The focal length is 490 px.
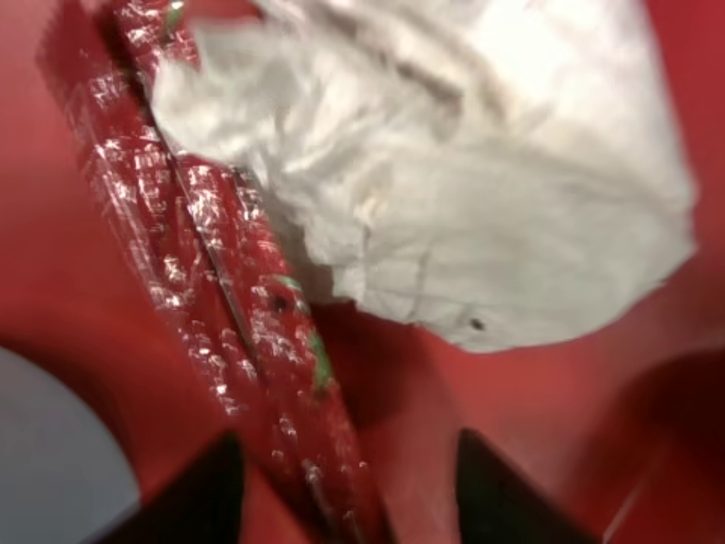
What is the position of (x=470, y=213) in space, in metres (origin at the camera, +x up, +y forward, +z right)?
(0.009, 0.072, 0.016)

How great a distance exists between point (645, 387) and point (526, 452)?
0.104 ft

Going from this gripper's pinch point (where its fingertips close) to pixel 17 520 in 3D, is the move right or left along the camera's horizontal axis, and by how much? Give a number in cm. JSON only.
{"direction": "left", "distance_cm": 5.5}

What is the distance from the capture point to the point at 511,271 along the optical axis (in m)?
0.076

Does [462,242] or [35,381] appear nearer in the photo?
[462,242]

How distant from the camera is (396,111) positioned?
68 mm

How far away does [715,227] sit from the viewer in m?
0.105

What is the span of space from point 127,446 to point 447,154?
0.345 ft

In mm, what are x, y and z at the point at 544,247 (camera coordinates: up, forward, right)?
(4, 75, 28)

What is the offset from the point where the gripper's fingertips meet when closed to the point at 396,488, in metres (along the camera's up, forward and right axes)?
(-0.020, 0.029, 0.011)

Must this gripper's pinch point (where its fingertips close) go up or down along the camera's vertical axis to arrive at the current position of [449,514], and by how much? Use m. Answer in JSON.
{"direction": "down", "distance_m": 0.027}

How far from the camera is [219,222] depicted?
2.91 inches

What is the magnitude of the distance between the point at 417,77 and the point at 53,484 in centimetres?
9.9

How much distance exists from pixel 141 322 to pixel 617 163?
100 millimetres

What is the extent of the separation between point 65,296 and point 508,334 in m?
0.097

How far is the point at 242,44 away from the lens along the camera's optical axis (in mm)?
64

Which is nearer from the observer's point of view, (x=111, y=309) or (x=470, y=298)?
(x=470, y=298)

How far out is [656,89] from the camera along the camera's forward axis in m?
0.075

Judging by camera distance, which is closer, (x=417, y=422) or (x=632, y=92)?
(x=632, y=92)

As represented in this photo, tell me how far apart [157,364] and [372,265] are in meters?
0.068

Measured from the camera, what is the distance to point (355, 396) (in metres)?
0.116

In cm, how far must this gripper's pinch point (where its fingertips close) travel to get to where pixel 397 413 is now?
2.5

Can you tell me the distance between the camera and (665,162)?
7.6 cm

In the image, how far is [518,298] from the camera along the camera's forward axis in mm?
77

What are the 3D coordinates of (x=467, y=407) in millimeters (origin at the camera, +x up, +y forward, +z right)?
(-32, 117, 25)
